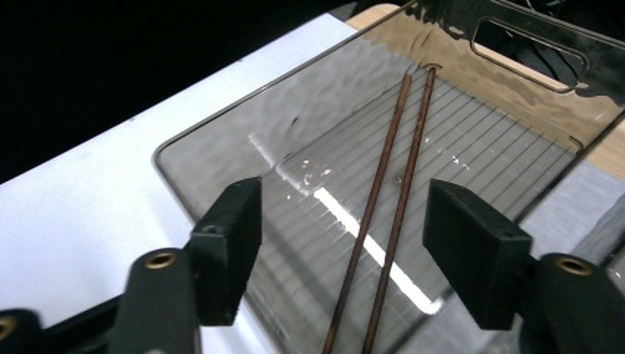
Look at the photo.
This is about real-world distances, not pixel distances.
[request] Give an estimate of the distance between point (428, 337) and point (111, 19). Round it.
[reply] I get 0.40 metres.
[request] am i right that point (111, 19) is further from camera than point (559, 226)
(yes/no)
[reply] yes
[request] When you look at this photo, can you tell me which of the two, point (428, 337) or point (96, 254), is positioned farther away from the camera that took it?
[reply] It would be point (96, 254).
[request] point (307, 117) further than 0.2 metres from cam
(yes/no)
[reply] yes
